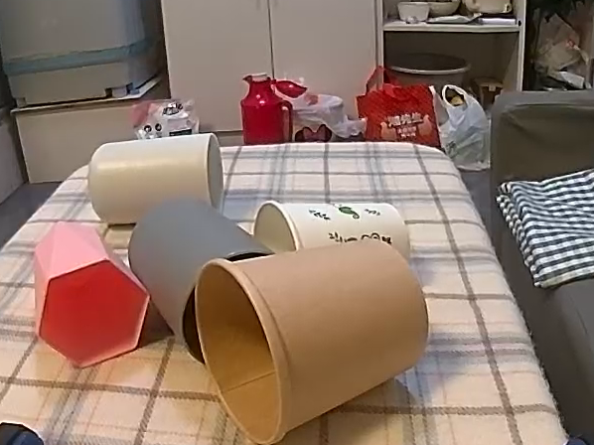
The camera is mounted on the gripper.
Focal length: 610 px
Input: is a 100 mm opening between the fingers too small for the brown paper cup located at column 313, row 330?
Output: no
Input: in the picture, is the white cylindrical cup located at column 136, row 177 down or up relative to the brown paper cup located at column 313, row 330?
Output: up
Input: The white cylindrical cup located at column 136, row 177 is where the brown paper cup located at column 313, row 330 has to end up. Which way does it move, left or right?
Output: left
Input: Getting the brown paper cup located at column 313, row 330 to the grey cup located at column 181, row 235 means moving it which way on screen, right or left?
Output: left
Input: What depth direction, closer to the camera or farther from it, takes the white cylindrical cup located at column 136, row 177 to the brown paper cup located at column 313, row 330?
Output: closer
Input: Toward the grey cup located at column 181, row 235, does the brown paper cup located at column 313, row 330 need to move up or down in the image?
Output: up
